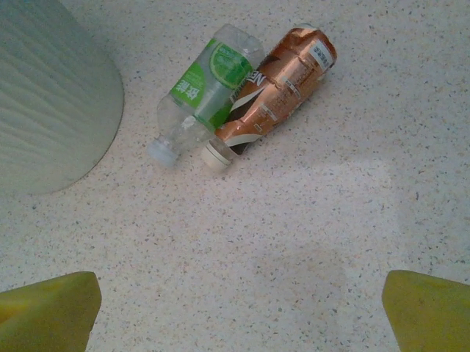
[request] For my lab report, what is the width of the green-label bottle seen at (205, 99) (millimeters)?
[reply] roughly 62 millimetres
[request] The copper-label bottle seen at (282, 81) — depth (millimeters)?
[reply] That's 263 millimetres.
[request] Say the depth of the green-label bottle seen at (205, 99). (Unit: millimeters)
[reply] About 281 millimetres from the camera.
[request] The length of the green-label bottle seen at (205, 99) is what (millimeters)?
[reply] It measures roughly 157 millimetres.
